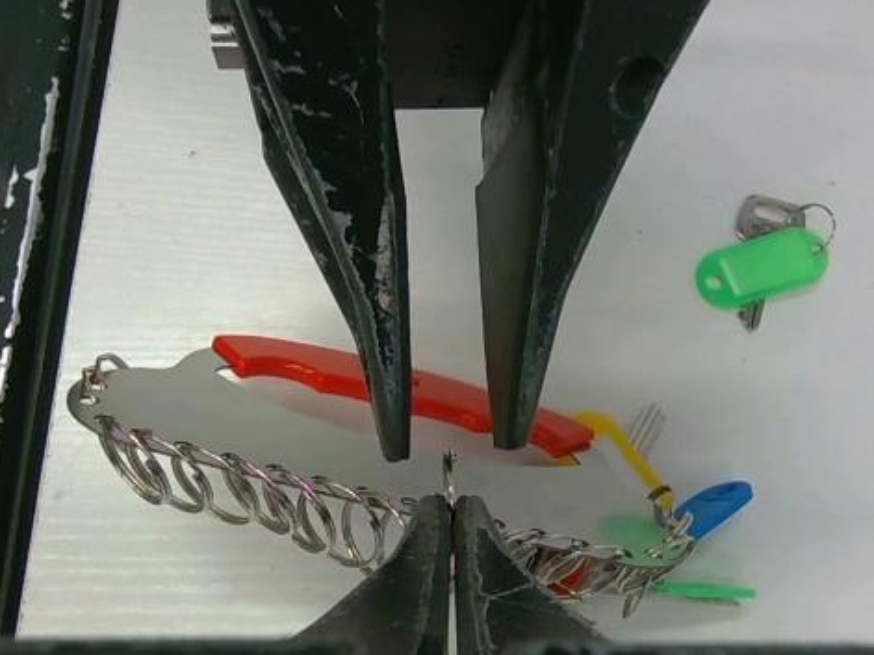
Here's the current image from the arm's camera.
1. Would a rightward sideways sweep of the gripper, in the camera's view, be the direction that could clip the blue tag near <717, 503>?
Yes.
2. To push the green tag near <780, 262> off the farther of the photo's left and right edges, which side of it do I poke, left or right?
Right.
